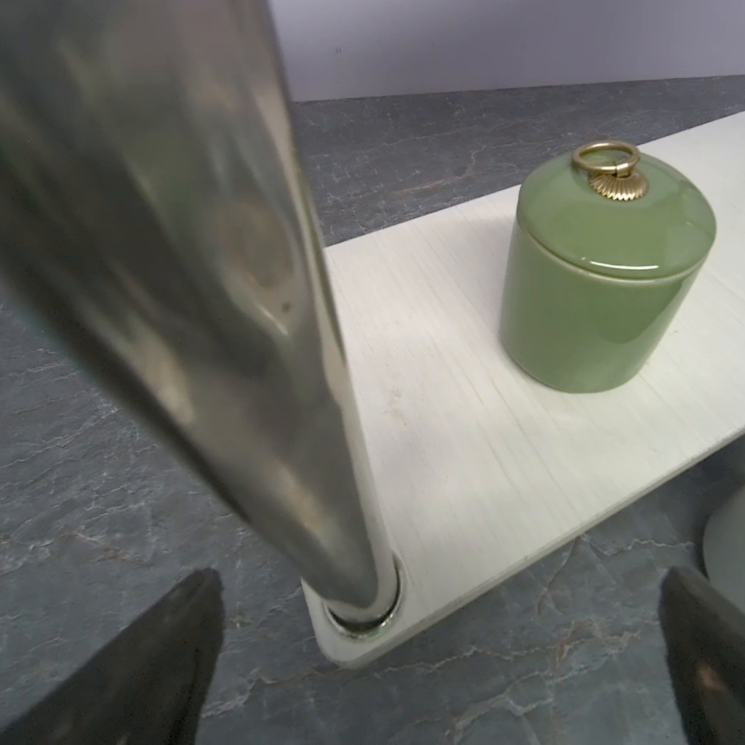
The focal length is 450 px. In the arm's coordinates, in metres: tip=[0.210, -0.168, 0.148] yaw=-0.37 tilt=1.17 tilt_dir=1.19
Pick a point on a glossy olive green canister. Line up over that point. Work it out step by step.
Glossy olive green canister: pixel (617, 225)
Spot straight below the gripper: (422, 673)
Offset right in the picture ≈ 0.067 m
Offset up in the picture ≈ 0.107 m
Picture right, in the arm's axes = (cos(yaw), sin(yaw)) = (cos(-0.37), sin(-0.37)) = (0.932, -0.362)
Picture up, in the arm's axes = (-sin(yaw), cos(yaw)) = (0.362, 0.932)
Move = offset right × picture right + offset up × picture up = 0.067 × (0.932, -0.362) + 0.107 × (0.362, 0.932) = (0.101, 0.075) m
Target = tip + move = (0.210, -0.168) + (0.101, 0.075) = (0.311, -0.093) m
Length of the move = √(0.101² + 0.075²) = 0.126 m
Lined up to begin with (within 0.02 m)? 0.126 ≥ 0.02, so no
